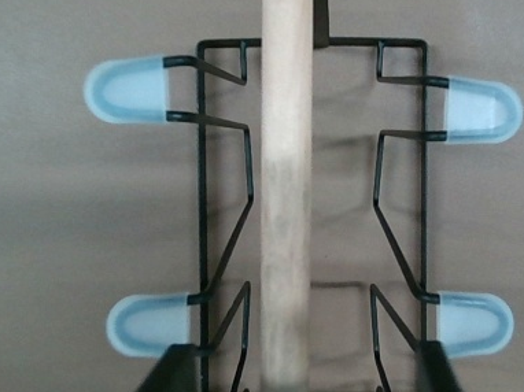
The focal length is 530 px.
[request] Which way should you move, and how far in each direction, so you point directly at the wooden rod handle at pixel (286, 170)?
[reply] left 0.3cm / up 6.3cm
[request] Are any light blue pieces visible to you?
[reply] Yes, there are.
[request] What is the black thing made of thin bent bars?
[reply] It looks like a wire rack or holder.
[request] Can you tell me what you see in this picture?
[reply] A pale wooden rod runs vertically in front of a black wire rack with light blue tips, against a plain greyish-brown surface.
